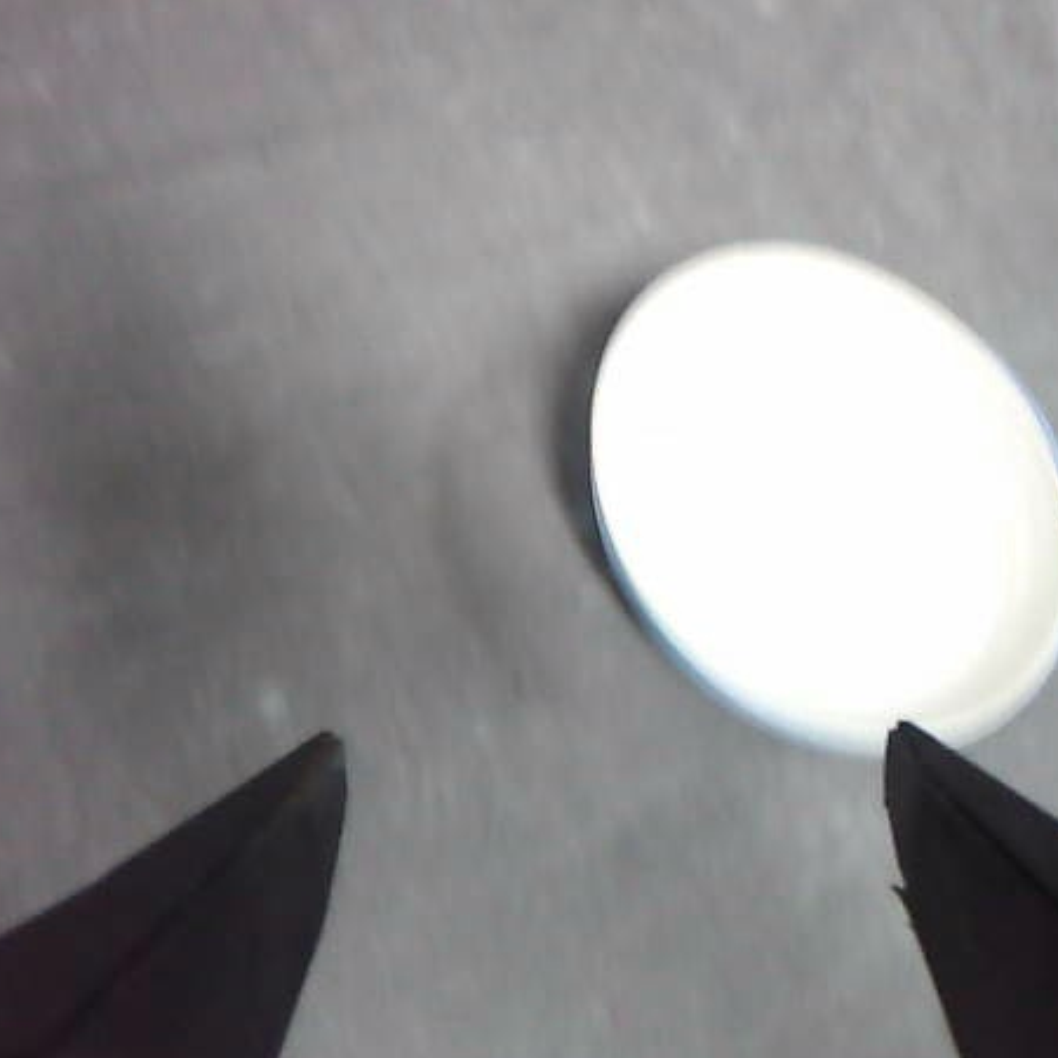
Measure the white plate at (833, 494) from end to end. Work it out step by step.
Real span ≈ 21.1 cm
Edge pixels: (633, 304), (1025, 696)
Span in pixels = √((1025 − 633)² + (696 − 304)²) = 554 px
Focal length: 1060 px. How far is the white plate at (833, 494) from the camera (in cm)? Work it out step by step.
Depth = focal length × real span / span in pixels = 1060 × 21.1 / 554 = 40.4 cm
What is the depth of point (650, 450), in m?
0.410
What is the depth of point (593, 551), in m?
0.398
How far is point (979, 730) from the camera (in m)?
0.407
